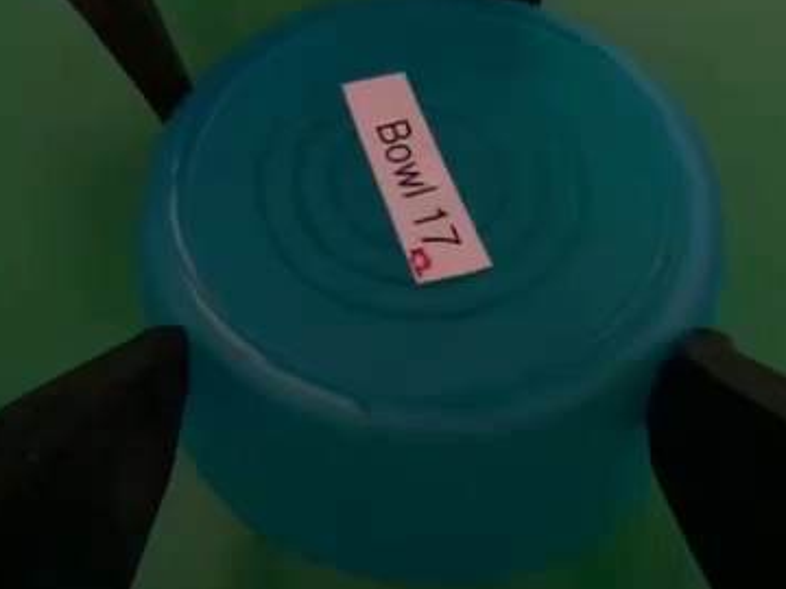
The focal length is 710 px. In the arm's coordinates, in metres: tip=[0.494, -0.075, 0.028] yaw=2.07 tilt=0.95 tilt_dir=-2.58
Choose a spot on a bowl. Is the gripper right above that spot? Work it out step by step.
Bowl: at (426, 273)
Spot straight below the gripper: (408, 353)
Gap right in the image ≈ 0.003 m
Gap up in the image ≈ 0.006 m
Image right, in the arm's axes = (cos(yaw), sin(yaw)) = (cos(2.07), sin(2.07)) = (-0.479, 0.878)
Image up, in the arm's axes = (-sin(yaw), cos(yaw)) = (-0.878, -0.479)
Move = gap right * image right + gap up * image up = 0.003 * (-0.479, 0.878) + 0.006 * (-0.878, -0.479) = (-0.007, 0.000) m
Goal = tip + move = (0.494, -0.075) + (-0.007, 0.000) = (0.487, -0.075) m
Distance to move = sqrt((-0.007)^2 + 0.000^2) = 0.007 m
Lined up (within 0.02 m)? 0.007 < 0.02, so yes
